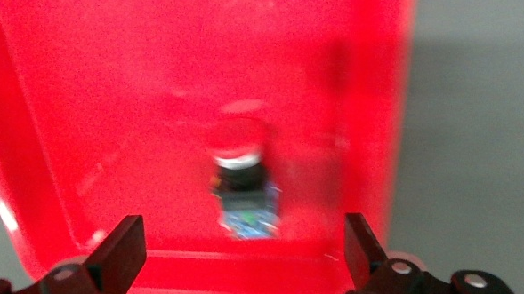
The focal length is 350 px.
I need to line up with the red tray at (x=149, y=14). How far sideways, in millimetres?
60 millimetres left

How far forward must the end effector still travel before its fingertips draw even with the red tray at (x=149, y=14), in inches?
around 2.0 inches

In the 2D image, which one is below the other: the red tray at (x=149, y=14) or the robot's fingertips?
the robot's fingertips

